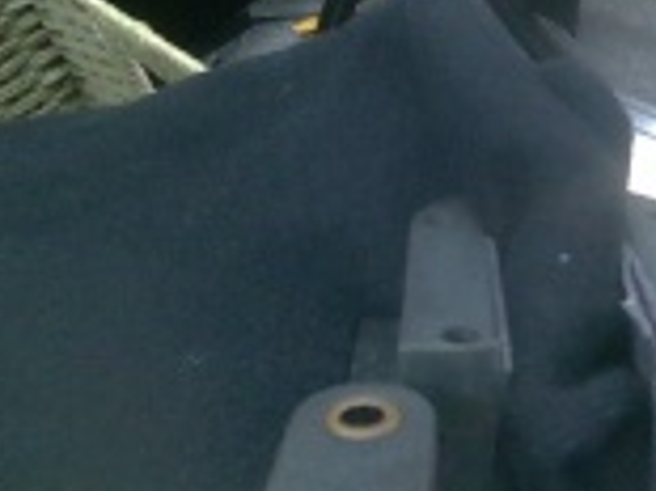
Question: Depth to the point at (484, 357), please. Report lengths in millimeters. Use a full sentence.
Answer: From the lens, the point at (484, 357) is about 77 millimeters away.

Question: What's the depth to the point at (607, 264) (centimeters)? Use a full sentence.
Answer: Seen from the camera, the point at (607, 264) lies at a depth of 9.8 centimeters.

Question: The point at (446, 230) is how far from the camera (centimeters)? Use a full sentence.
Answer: In camera coordinates, the point at (446, 230) has a depth of 10.5 centimeters.

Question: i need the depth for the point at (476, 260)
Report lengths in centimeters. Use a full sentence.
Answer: The point at (476, 260) lies at roughly 9.3 centimeters from the camera.

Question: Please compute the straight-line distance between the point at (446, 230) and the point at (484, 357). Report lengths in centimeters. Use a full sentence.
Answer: The distance separating the point at (446, 230) and the point at (484, 357) is roughly 3.0 centimeters.

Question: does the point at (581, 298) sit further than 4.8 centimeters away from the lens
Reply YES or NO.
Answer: YES.

